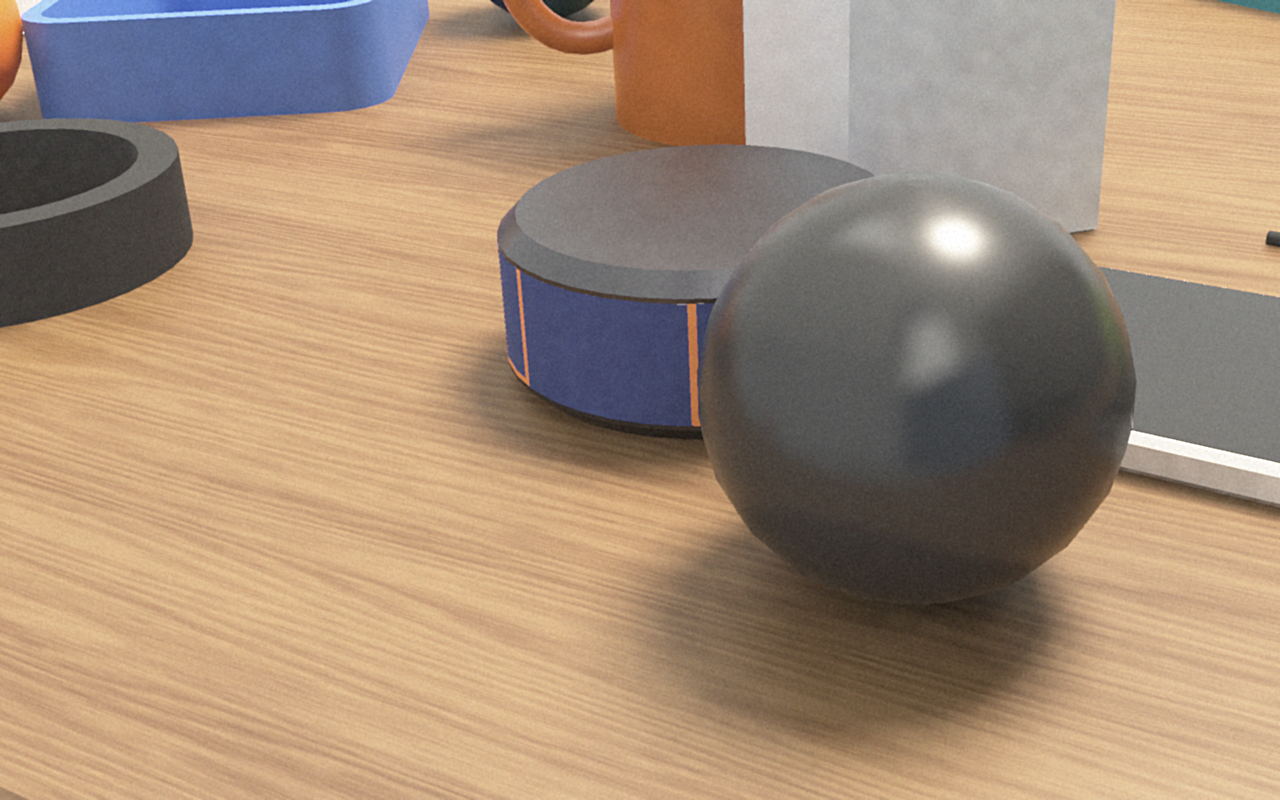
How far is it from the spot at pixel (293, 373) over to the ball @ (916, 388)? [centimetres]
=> 17.2
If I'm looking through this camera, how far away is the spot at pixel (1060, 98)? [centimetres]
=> 38.3
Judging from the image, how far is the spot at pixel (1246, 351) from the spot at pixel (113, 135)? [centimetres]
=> 29.3
